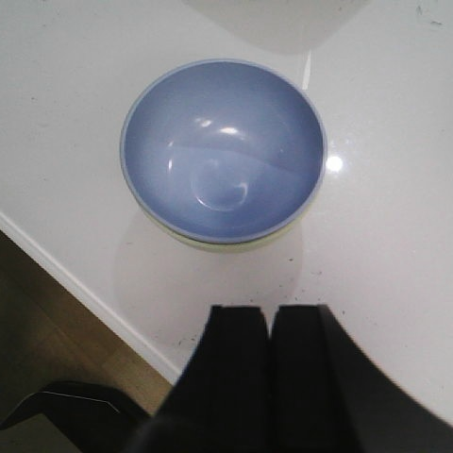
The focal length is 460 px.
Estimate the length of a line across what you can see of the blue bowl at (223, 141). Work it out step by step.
True size ≈ 13.3 cm
Edges: (121, 151), (326, 151)
Size in pixels = 326 − 121 = 205 px
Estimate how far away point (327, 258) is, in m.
0.350
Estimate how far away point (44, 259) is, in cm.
34.6
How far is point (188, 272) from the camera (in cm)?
34.2
